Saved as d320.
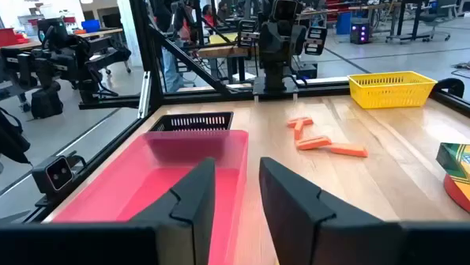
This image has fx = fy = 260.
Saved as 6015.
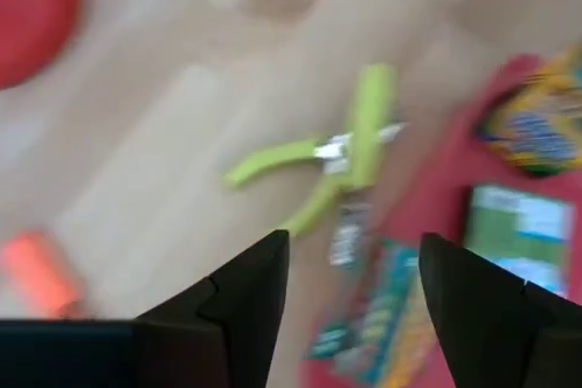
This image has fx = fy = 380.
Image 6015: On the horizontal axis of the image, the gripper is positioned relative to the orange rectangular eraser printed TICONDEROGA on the right.
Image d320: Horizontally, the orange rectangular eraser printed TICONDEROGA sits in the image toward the right.
